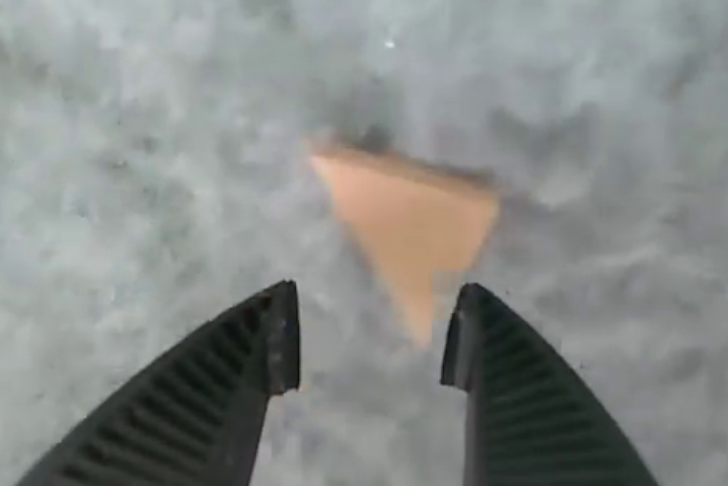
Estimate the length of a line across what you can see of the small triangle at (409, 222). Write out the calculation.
Real size ≈ 2.5 cm
Opposite edges: (364, 251), (474, 183)
Size in the image = √((474 - 364)² + (251 - 183)²) = 129 px
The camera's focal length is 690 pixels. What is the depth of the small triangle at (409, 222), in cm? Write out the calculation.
Depth = focal length · real size / size in the image = 690 · 2.5 / 129 = 13.4 cm
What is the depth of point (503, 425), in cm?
9.3
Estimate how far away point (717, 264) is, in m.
0.135
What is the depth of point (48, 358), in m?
0.149
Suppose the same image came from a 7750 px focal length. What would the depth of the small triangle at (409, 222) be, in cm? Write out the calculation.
Depth = focal length · real size / size in the image = 7750 · 2.5 / 129 = 150.2 cm
